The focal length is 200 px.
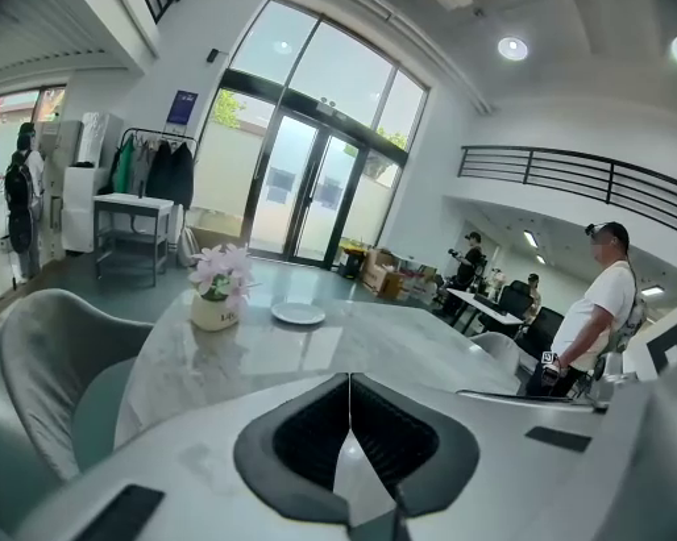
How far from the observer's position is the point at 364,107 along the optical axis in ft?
9.606

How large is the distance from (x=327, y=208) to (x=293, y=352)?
125.60 inches

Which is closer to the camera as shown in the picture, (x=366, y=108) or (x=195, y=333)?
(x=195, y=333)

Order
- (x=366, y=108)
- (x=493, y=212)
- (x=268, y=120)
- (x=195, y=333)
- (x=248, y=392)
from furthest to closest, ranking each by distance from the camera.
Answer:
1. (x=493, y=212)
2. (x=366, y=108)
3. (x=268, y=120)
4. (x=195, y=333)
5. (x=248, y=392)

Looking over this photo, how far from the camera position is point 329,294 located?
2.756m

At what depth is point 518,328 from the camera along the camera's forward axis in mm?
2002

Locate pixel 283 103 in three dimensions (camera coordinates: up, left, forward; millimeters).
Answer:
(2484, 821, 2424)

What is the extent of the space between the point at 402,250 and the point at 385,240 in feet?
1.511

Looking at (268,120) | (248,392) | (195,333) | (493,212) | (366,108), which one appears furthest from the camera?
(493,212)

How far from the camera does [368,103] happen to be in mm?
2923

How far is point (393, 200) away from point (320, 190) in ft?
5.091

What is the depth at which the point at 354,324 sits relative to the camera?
2.198 feet

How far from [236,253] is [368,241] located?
3.696m

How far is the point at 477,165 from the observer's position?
3466 mm

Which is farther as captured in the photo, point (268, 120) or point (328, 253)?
point (328, 253)

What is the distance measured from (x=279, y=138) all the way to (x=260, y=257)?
6.197ft

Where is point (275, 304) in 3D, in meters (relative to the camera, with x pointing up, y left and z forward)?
(-0.109, 0.200, 0.617)

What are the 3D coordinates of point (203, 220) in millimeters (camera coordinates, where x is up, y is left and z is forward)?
(751, 1994, 2606)

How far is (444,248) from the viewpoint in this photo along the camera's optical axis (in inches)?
180.69

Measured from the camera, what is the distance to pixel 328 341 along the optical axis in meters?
0.534

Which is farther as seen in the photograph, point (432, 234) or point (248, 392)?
point (432, 234)

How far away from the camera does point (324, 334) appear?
1.830ft

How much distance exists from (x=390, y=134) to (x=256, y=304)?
4106mm
